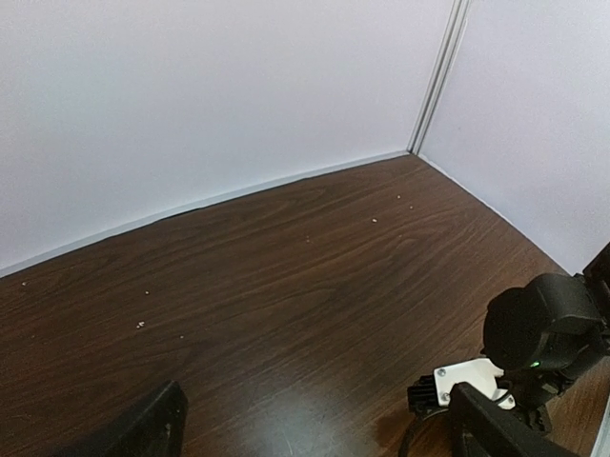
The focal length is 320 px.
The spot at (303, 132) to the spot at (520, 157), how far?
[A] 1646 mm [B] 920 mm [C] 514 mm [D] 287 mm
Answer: [C]
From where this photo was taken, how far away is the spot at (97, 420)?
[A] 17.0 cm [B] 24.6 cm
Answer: [B]
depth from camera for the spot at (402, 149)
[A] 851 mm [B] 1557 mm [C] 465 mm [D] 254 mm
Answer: [A]
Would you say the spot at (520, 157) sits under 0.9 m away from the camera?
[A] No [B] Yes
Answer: [B]
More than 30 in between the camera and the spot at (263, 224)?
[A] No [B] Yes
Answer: [A]
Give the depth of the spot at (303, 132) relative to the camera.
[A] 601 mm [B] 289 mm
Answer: [A]
